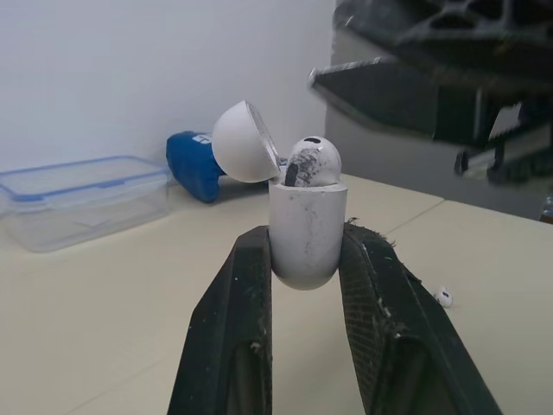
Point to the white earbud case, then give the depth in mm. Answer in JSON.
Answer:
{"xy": [307, 226], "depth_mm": 81}

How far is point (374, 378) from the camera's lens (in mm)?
63

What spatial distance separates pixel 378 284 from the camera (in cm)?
6.5

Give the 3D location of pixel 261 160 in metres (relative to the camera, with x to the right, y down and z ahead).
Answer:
(-0.004, -0.012, 0.084)

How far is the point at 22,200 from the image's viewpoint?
16.87 inches

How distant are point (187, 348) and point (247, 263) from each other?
0.02 meters

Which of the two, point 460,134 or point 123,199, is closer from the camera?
point 460,134

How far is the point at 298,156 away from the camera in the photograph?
0.272 ft

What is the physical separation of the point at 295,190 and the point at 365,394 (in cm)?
4.6

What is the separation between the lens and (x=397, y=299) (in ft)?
0.21

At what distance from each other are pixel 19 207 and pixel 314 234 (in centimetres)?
48.9

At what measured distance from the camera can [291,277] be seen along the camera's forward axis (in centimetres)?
8.6

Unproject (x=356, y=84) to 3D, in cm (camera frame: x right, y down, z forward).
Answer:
(2.5, -3.9, 10.5)

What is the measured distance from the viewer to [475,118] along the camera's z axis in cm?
11.0

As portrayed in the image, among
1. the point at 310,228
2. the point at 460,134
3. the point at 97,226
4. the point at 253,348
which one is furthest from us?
the point at 97,226

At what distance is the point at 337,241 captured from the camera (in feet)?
0.28

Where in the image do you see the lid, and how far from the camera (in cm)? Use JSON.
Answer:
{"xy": [242, 143], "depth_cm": 8.2}

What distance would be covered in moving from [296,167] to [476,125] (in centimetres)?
7.0

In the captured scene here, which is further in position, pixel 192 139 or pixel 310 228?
pixel 192 139
